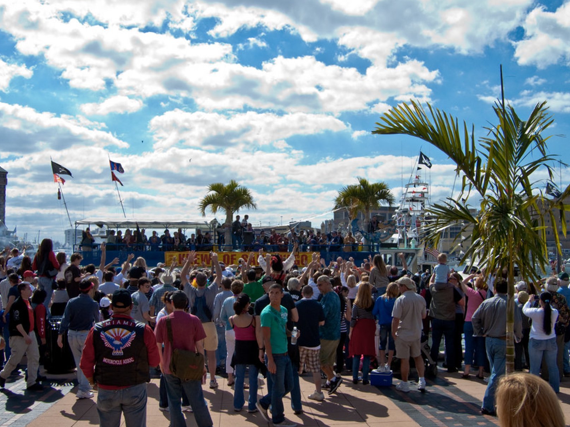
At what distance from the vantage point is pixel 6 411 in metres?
6.64

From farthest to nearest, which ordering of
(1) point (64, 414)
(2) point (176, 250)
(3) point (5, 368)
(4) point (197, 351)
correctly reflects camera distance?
(2) point (176, 250) → (3) point (5, 368) → (1) point (64, 414) → (4) point (197, 351)

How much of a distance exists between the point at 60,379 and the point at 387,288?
5.72 meters

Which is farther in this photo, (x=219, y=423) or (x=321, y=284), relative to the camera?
(x=321, y=284)

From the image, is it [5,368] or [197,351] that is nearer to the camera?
[197,351]

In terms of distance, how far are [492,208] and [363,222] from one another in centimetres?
2900

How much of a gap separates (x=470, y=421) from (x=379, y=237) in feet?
71.5

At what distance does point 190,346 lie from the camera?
5341 millimetres

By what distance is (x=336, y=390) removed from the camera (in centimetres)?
770

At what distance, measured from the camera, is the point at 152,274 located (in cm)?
1168

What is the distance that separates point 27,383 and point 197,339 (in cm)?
395

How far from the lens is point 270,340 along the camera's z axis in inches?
244

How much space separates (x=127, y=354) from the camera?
424cm

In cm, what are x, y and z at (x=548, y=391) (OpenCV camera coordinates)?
(121, 82, 223)

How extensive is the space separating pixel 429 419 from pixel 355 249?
62.9 ft

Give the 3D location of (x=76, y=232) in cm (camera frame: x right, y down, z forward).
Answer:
(-1004, 92, 2386)

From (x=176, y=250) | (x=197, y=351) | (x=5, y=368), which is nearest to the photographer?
(x=197, y=351)

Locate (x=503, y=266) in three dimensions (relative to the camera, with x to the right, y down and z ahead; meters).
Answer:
(2.35, 0.57, 5.24)

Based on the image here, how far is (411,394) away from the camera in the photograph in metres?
7.50

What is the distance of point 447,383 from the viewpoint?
320 inches

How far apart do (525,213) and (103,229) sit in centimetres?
2260

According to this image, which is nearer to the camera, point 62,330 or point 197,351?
point 197,351

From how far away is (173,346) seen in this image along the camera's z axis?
210 inches
